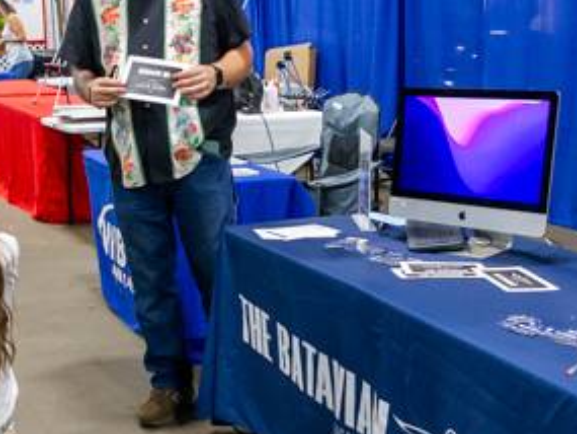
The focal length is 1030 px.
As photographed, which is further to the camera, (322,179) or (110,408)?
(322,179)

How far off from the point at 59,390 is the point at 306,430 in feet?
4.77

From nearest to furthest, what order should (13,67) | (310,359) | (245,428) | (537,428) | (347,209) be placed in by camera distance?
(537,428) < (310,359) < (245,428) < (347,209) < (13,67)

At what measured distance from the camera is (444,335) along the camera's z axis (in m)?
2.10

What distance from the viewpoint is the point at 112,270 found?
4845mm

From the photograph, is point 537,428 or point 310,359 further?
point 310,359

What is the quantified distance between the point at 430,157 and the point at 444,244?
24 cm

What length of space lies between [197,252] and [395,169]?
0.88 meters

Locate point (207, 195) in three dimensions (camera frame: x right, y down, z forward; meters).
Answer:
(-0.26, -0.07, 3.35)

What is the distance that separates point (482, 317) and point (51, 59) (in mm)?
9557

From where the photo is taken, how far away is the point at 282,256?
2839mm

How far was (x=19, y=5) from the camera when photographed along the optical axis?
513 inches

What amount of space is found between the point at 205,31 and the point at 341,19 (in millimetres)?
4802

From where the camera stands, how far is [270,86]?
6.30 m

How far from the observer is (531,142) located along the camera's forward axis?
2550 mm

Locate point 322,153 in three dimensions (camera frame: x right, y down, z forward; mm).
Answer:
(181, -336, 5552)

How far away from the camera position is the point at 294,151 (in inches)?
233

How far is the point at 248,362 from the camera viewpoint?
10.5 feet

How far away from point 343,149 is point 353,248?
262cm

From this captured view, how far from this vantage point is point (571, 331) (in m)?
2.10

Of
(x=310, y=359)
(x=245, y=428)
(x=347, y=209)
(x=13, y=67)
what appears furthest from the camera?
(x=13, y=67)

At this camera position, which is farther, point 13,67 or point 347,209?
point 13,67

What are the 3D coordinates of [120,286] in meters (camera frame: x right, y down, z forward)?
(-0.78, 0.33, 4.77)
